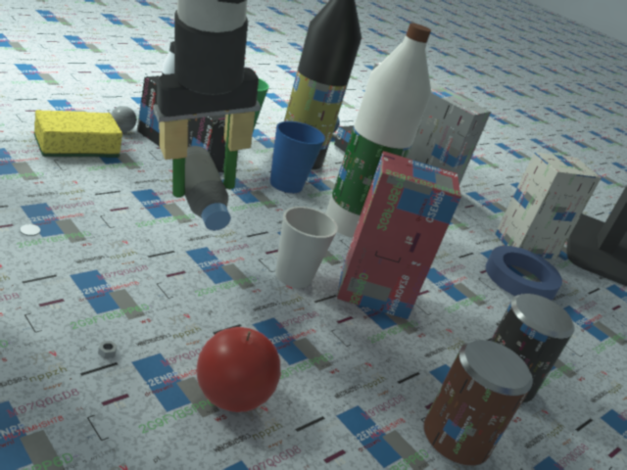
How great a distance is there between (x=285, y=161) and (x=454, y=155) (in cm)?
32.1

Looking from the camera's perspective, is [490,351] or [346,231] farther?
[346,231]

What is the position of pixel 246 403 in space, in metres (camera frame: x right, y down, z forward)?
(-0.062, 0.157, 0.618)

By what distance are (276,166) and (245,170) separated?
2.73 inches

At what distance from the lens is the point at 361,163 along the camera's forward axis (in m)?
0.94

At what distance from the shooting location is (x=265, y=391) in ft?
2.04

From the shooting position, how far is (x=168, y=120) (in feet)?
2.19

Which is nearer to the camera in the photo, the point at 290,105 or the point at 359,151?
the point at 359,151

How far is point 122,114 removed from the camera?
3.473 feet

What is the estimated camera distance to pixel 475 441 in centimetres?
64.7

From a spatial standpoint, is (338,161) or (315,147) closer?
(315,147)

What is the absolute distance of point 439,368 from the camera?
0.79m

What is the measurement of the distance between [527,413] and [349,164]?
410 mm

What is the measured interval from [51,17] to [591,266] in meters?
1.21

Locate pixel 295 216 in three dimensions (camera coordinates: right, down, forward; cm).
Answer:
(-2.3, -2.3, 85.4)

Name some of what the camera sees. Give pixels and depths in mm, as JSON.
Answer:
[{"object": "box", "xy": [547, 204], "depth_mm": 1037}, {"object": "can", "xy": [535, 335], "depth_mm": 722}]

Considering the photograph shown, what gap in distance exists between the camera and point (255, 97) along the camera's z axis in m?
0.69

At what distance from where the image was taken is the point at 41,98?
3.648 feet
